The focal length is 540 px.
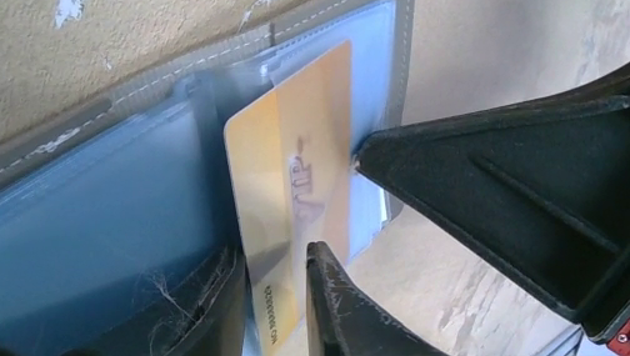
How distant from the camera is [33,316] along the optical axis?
0.101 m

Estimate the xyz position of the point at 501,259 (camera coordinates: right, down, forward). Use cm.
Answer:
(5.5, 2.4, 16.1)

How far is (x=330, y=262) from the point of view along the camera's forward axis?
12.5cm

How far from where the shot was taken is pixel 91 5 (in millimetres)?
103

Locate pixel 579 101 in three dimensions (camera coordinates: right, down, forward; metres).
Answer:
(0.075, -0.022, 0.153)

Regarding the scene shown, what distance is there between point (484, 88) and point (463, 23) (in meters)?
0.045

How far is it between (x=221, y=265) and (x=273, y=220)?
2.6 centimetres

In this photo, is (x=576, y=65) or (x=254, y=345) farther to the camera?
(x=576, y=65)

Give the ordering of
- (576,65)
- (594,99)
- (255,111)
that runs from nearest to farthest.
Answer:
(255,111)
(594,99)
(576,65)

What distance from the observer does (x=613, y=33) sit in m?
0.392

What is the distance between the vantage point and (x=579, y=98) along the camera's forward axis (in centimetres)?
15.9

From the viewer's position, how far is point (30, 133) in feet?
0.334

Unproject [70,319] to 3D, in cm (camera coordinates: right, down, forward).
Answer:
(-4.9, 2.8, 10.7)

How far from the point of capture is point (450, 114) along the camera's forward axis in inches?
9.30

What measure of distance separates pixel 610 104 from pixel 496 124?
0.030m

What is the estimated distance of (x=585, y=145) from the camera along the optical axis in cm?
15.3

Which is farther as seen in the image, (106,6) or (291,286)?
(291,286)

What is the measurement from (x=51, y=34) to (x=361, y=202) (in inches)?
4.65

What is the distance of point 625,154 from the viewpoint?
151 mm

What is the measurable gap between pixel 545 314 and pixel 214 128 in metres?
0.494

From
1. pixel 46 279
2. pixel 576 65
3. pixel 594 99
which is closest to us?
pixel 46 279

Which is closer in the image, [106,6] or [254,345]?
[106,6]

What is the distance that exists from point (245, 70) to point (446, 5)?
0.110 m
